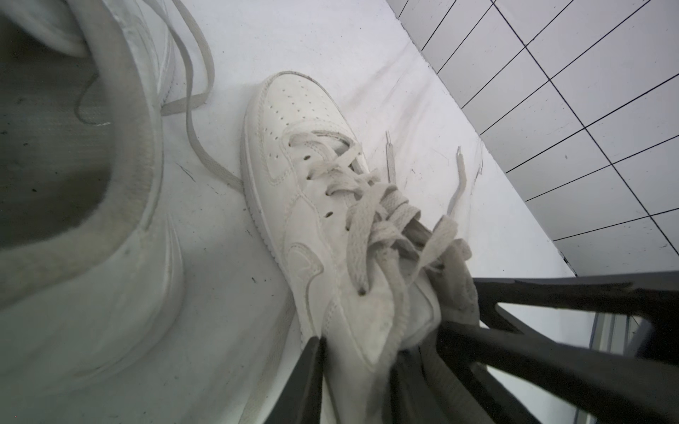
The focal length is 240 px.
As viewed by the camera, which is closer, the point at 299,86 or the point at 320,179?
the point at 320,179

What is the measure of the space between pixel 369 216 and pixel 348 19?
1.101 ft

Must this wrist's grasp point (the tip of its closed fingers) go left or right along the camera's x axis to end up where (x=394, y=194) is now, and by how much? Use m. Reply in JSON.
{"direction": "right", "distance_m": 0.021}

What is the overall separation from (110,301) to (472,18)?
0.532 m

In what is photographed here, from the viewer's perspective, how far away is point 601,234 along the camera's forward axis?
371 millimetres

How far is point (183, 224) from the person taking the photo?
152 mm

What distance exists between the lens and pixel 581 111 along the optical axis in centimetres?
34.0

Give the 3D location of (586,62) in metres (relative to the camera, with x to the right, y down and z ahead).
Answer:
(0.319, -0.190, 0.320)

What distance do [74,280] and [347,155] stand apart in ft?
0.388

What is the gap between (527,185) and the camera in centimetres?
42.2

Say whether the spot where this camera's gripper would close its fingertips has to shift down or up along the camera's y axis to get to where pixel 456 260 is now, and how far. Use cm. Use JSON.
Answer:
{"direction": "up", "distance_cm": 3.2}

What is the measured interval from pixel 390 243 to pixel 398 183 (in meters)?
0.175

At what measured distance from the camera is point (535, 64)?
1.172 ft

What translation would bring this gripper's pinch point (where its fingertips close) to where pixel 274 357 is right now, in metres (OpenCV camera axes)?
(-0.047, 0.035, 0.054)

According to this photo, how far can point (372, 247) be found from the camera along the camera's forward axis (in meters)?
0.089

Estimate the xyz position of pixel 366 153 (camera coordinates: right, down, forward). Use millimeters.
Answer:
(18, -58, 248)

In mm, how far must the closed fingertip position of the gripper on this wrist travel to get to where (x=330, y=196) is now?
62

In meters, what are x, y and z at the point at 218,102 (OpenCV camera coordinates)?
(-0.106, -0.083, 0.193)

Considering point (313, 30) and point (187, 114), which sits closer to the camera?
point (187, 114)

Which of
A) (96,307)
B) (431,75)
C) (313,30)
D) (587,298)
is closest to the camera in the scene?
(96,307)

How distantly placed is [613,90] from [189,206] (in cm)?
50.0

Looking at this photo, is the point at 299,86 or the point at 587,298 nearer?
the point at 587,298

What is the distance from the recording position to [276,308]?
160mm

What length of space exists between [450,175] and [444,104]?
121 millimetres

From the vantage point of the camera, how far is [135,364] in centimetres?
12.1

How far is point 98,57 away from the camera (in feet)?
0.260

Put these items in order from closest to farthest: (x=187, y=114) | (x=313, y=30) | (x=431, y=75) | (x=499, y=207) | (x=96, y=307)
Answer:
(x=96, y=307) → (x=187, y=114) → (x=313, y=30) → (x=499, y=207) → (x=431, y=75)
